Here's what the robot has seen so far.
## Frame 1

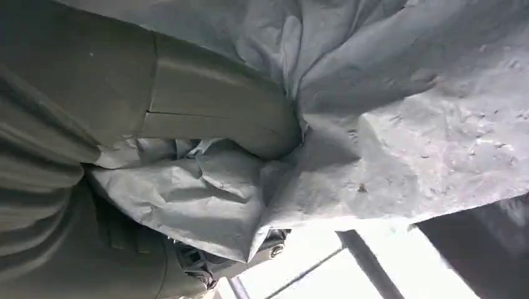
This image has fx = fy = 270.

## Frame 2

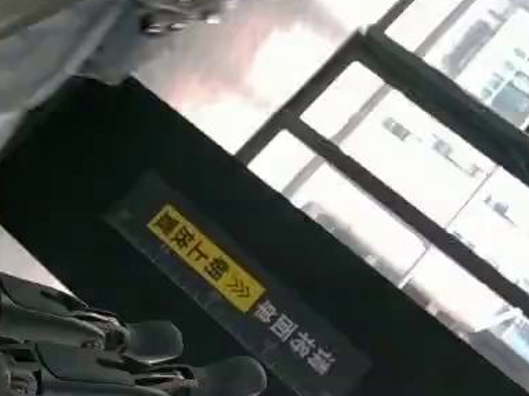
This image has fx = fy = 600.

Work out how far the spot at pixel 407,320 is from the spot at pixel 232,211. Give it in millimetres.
142
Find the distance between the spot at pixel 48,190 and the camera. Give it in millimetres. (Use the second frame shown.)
440
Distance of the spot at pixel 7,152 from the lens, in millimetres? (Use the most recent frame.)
449
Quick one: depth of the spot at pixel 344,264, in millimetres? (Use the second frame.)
413
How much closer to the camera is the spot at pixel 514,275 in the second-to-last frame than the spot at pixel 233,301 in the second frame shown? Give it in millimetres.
167
